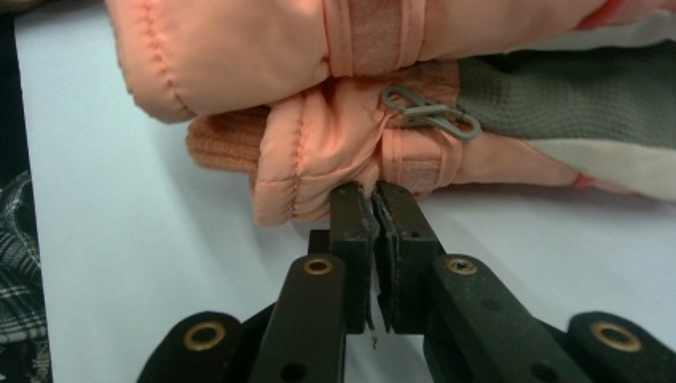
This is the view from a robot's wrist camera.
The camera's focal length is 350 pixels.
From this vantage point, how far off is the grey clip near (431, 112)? 97 mm.
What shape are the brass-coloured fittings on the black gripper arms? They are round, like small rings.
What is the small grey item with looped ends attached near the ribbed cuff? A clip or small hook
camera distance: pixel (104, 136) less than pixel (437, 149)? No.
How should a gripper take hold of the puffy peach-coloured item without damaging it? Pinch a fold of the soft fabric gently, keeping clear of the hard clip so nothing snags.
